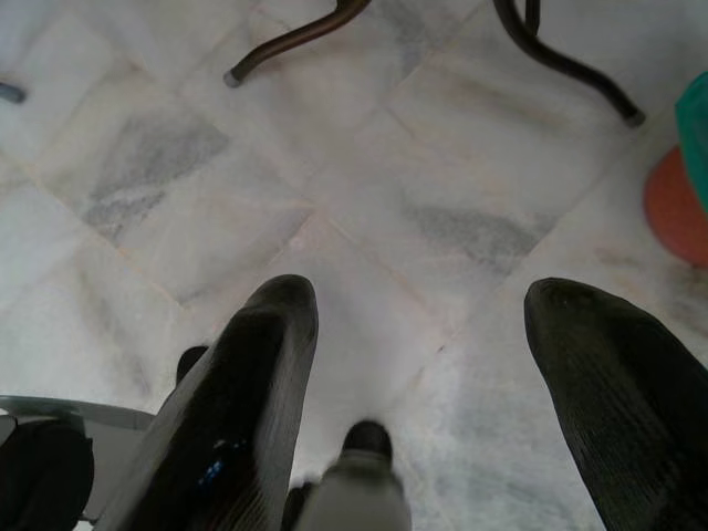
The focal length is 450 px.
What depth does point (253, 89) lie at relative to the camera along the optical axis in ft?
2.401

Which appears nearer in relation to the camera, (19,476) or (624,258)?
(19,476)

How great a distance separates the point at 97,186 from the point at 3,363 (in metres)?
0.307

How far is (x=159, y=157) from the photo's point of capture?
0.723 m

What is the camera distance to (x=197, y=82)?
2.448ft

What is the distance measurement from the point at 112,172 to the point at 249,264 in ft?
0.941

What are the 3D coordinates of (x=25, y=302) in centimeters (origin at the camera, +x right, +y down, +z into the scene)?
(-51.7, 6.3, 69.7)

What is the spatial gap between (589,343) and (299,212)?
0.632 meters

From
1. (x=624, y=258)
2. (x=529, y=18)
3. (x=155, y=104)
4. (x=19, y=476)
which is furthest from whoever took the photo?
(x=155, y=104)

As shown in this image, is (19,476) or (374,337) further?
(374,337)

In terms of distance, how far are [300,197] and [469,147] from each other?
10.74 inches

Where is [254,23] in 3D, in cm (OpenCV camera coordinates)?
(-17.0, -41.0, 75.9)

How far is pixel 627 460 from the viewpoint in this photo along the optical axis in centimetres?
6.3

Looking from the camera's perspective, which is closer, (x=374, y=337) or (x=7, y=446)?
(x=7, y=446)

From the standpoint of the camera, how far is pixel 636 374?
0.062 meters

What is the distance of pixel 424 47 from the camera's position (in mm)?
722

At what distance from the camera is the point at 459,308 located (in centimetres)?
64.5

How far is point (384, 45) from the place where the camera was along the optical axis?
72.8 centimetres

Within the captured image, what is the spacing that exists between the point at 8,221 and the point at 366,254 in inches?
23.32

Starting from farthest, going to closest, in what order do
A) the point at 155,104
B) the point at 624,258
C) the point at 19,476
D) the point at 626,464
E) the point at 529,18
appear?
the point at 155,104 → the point at 624,258 → the point at 529,18 → the point at 19,476 → the point at 626,464

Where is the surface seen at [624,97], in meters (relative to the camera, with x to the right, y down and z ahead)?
(0.396, -0.241, 0.646)

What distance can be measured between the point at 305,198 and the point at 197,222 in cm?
17.5

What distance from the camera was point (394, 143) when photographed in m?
0.696
